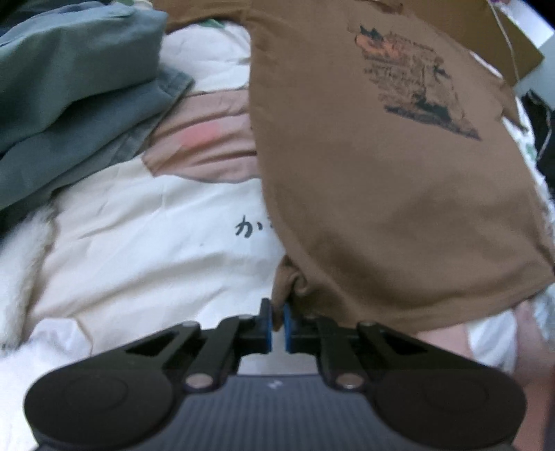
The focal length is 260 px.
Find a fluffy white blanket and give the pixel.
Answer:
(21, 250)

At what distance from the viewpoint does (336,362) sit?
6.6 centimetres

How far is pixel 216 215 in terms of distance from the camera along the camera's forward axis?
0.189m

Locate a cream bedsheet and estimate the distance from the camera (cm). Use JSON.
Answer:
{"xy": [149, 243], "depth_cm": 17.1}

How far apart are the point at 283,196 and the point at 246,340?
12.8 cm

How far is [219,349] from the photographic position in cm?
7.4

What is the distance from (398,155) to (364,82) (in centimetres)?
10.8

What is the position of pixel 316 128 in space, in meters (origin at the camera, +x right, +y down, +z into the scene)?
(0.035, -0.103, 0.220)

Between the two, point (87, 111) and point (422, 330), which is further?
point (422, 330)

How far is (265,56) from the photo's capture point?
23.5cm

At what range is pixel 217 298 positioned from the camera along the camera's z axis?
7.09 inches

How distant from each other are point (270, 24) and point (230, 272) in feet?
1.017

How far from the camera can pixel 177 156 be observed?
0.633 ft

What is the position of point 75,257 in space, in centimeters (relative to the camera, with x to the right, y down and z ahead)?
(-15.3, 1.2, 15.2)

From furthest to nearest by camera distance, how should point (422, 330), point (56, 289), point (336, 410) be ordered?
1. point (422, 330)
2. point (56, 289)
3. point (336, 410)

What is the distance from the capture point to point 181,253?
17.5 centimetres

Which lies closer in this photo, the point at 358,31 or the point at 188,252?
the point at 188,252

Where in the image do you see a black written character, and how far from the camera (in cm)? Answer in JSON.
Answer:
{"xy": [245, 227], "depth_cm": 19.2}

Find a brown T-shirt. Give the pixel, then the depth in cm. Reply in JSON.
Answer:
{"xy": [382, 194], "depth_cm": 21.4}

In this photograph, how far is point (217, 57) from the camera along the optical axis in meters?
0.230

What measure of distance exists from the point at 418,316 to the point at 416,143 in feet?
0.595
